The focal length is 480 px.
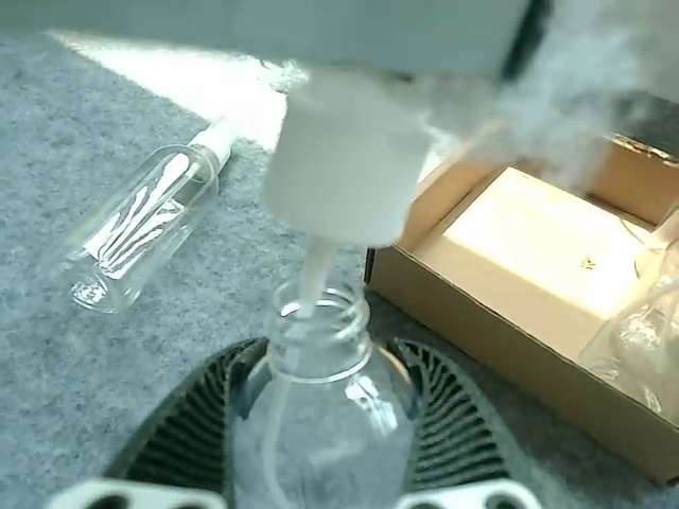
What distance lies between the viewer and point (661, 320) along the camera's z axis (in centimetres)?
23.3

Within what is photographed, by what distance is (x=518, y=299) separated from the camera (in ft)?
0.79

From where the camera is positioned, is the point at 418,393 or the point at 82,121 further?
the point at 82,121

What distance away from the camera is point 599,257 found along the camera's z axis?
0.865 ft

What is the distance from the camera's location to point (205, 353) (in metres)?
0.21

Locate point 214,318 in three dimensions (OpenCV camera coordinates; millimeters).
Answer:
(-64, 30, 225)

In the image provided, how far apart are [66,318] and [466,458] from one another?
0.20 m

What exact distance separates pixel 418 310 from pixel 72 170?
225 millimetres

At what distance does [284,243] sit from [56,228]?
0.402ft

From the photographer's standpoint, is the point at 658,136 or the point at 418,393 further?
the point at 658,136

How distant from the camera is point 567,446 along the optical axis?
0.636ft

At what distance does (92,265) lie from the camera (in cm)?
21.1

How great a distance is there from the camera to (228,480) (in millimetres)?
78

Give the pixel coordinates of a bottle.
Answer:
(318, 445)

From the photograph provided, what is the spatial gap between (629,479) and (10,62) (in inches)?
18.88

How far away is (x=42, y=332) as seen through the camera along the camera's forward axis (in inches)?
8.51

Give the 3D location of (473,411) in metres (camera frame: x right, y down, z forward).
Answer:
(0.024, 0.031, 0.093)

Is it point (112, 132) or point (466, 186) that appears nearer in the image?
point (466, 186)
